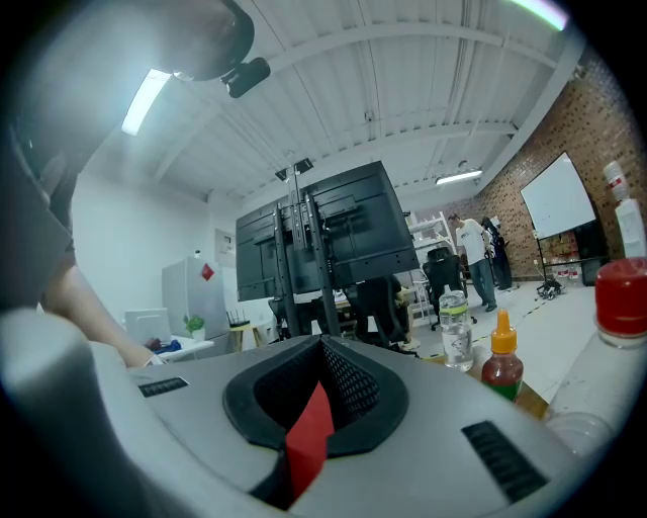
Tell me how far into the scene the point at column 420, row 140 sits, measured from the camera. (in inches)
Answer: 71.9 in from the camera.
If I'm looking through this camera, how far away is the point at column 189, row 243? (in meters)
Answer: That's 1.827 m.
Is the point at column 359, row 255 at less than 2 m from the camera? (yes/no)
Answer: yes
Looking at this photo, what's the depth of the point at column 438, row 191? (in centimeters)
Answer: Roughly 356.5 cm from the viewpoint.
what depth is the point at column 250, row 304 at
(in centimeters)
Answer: 241.6 cm.
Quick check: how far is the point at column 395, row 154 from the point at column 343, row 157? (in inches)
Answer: They're about 42.3 in apart.
